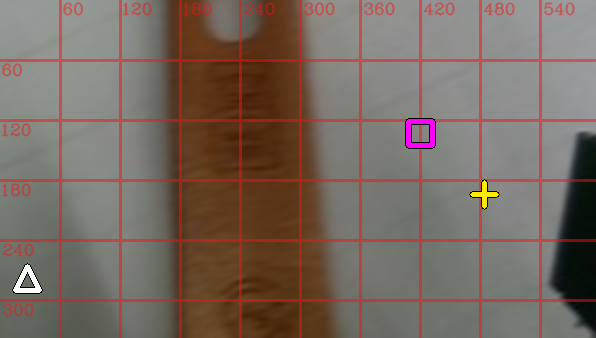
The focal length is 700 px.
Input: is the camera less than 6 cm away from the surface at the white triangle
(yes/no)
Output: No.
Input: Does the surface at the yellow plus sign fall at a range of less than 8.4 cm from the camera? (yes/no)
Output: No.
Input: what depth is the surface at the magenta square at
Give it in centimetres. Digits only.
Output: 13.0
